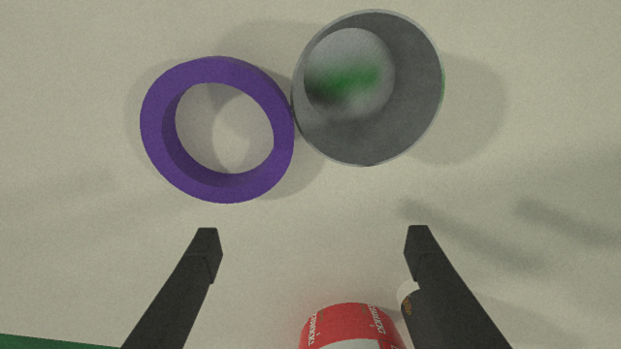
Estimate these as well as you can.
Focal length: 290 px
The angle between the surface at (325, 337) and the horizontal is 84 deg.
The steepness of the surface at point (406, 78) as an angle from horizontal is 84 deg.
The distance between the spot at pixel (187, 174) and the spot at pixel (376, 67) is 6 inches.
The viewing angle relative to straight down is 26 deg.
